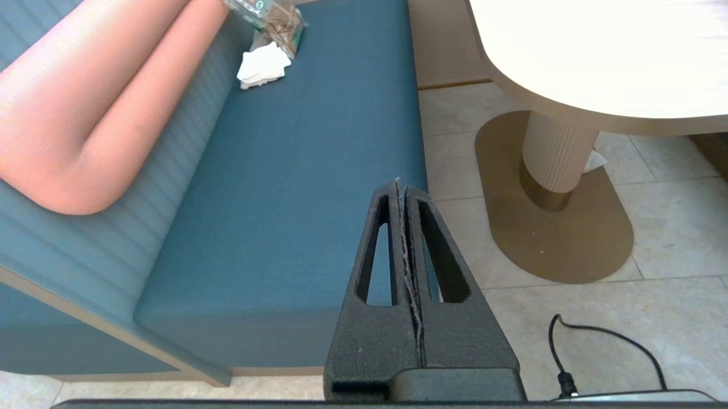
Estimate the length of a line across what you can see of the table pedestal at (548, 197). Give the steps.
Real size: about 41.2 cm
Endpoints: (489, 218), (607, 177)
Size in pixels = sqrt((607 - 489)^2 + (218 - 177)^2) = 125 px
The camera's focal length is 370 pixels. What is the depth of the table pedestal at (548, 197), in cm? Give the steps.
Distance = focal length * real size / size in pixels = 370 * 41.2 / 125 = 122.0 cm
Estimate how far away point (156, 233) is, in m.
0.72
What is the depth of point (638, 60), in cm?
38.2
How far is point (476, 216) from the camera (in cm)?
117.7
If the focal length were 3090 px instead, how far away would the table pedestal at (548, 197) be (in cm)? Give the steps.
Distance = focal length * real size / size in pixels = 3090 * 41.2 / 125 = 1018.5 cm
